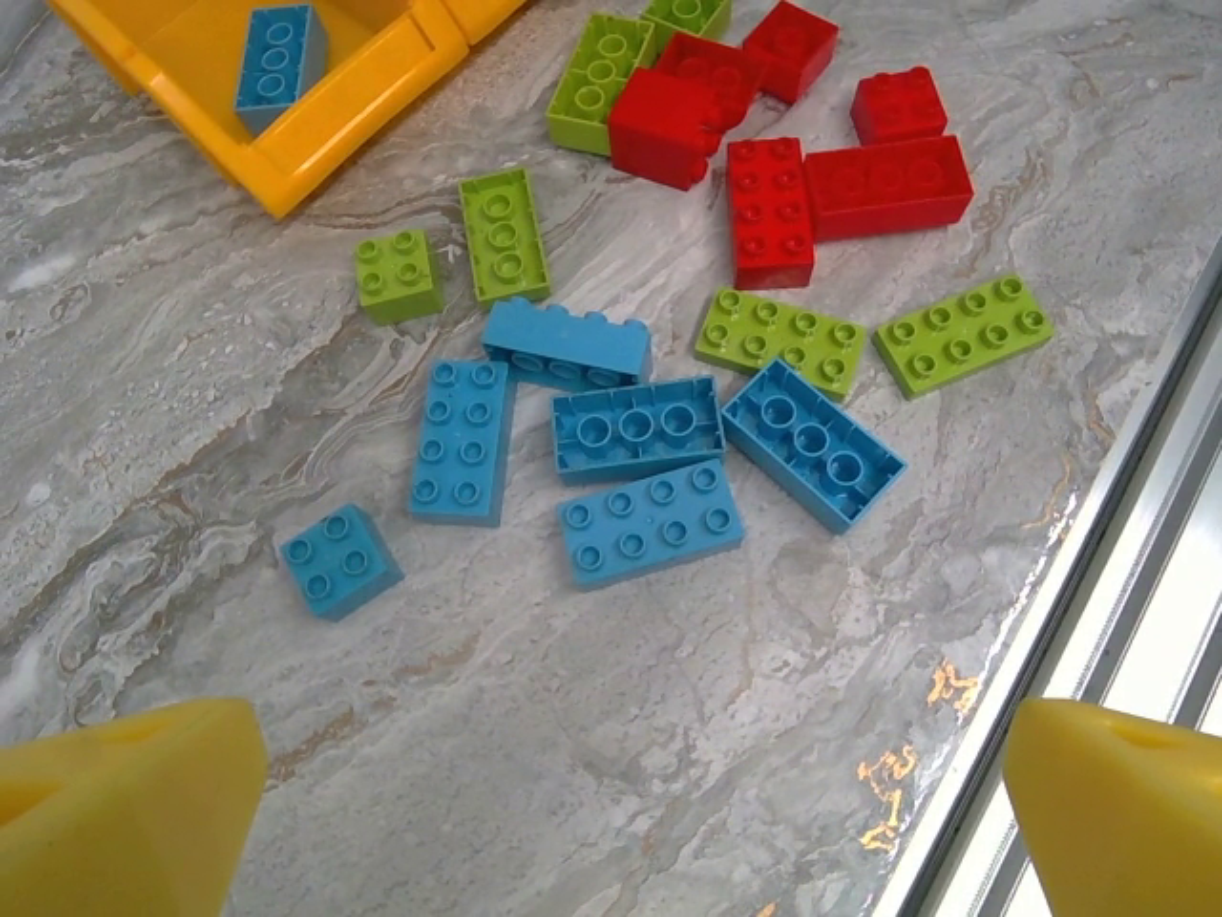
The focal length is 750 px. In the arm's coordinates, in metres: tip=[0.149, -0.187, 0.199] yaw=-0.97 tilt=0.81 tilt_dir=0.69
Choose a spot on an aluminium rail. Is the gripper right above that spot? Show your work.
Aluminium rail: at (1127, 554)
Spot straight below the gripper: (679, 740)
Offset right in the image: about 0.169 m
Offset up in the image: about 0.065 m
Image right, in the arm's axes = (cos(yaw), sin(yaw)) = (cos(-0.97), sin(-0.97)) = (0.565, -0.825)
Image up, in the arm's axes = (-sin(yaw), cos(yaw)) = (0.825, 0.565)
Move = offset right * image right + offset up * image up = 0.169 * (0.565, -0.825) + 0.065 * (0.825, 0.565) = (0.149, -0.103) m
Goal = tip + move = (0.149, -0.187) + (0.149, -0.103) = (0.298, -0.290) m
Length of the move = sqrt(0.149^2 + (-0.103)^2) = 0.181 m
Lined up (within 0.02 m)? 0.181 >= 0.02, so no
